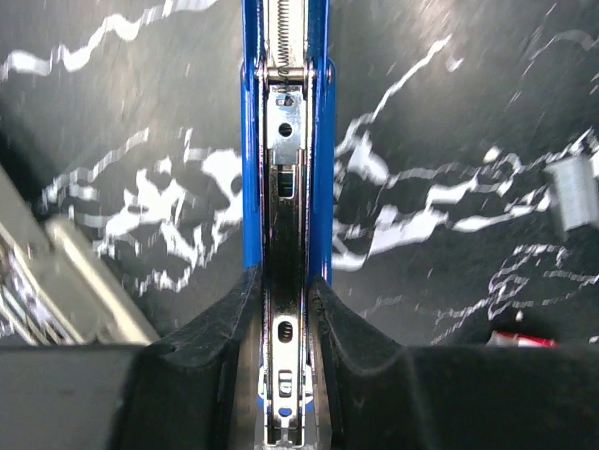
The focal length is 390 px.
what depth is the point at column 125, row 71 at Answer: Depth: 139 millimetres.
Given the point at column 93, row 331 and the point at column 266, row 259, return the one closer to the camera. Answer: The point at column 266, row 259, it seems.
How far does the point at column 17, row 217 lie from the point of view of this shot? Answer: Close to 143 millimetres.
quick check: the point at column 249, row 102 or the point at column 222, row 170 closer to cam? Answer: The point at column 249, row 102 is closer.
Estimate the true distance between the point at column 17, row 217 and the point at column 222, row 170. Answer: Approximately 79 millimetres.
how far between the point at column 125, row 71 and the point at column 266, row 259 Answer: Around 85 millimetres.
